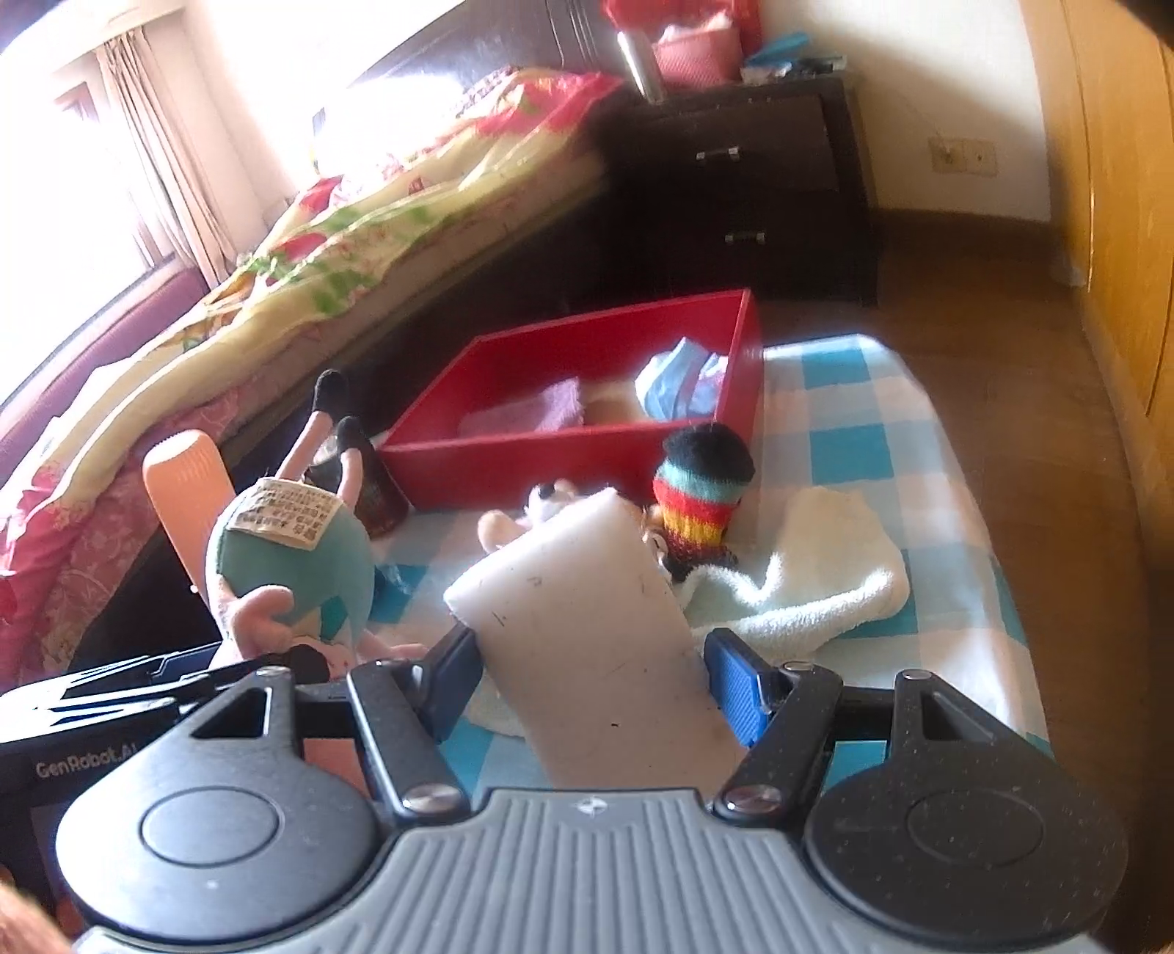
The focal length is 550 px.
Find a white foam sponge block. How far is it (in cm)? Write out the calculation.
Pixel: (588, 623)
Edge pixels: (504, 700), (684, 617)
Span in the image = sqrt((684 - 504)^2 + (700 - 617)^2) = 198 px
Physical span: about 4.9 cm
Distance = focal length * physical span / span in the image = 550 * 4.9 / 198 = 13.6 cm
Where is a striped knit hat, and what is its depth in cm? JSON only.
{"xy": [696, 498], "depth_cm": 26.3}
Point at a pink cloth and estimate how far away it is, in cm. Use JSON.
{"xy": [536, 415], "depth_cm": 46.0}
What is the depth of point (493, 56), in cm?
110.8
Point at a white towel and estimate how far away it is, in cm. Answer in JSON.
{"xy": [815, 578], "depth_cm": 24.5}
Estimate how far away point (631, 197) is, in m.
1.019
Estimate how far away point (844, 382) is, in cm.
37.4
